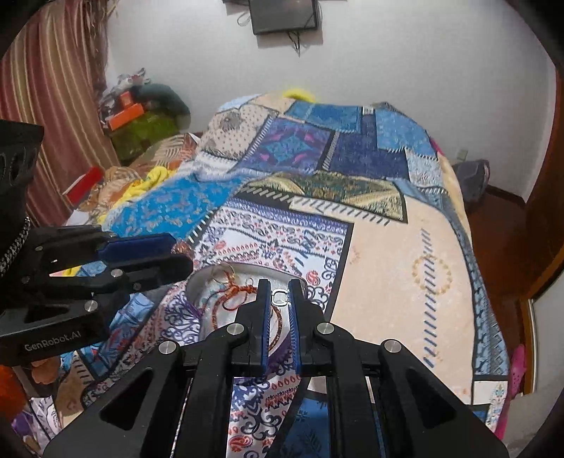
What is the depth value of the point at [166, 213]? It's about 31.1 cm away.
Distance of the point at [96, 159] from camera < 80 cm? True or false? false
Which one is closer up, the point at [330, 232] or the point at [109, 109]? The point at [330, 232] is nearer.
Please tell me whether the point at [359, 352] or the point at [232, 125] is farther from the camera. The point at [232, 125], by depth.
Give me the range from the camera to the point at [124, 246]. I'd estimate 12.2 cm.
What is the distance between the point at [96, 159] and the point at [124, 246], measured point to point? Somewhere around 193.4 cm.
